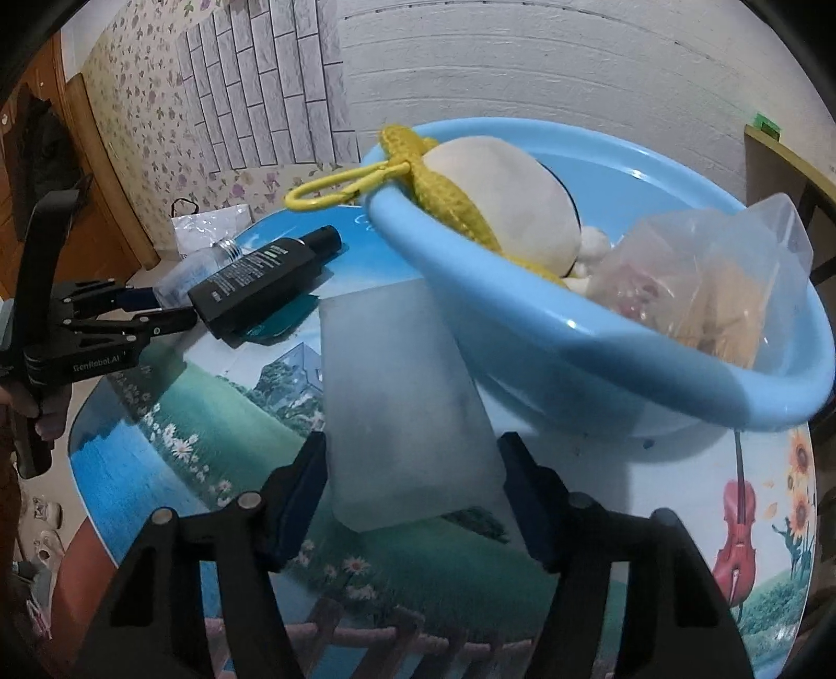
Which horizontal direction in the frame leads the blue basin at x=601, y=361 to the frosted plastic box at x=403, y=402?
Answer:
left
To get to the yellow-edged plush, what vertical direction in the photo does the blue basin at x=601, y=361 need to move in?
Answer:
up
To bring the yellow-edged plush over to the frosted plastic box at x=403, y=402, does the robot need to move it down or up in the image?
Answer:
down
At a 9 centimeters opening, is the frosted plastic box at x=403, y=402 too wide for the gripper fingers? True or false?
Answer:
false
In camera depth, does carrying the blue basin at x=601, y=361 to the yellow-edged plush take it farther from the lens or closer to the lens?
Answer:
farther
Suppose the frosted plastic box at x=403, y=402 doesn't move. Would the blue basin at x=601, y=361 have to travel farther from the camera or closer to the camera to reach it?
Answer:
farther
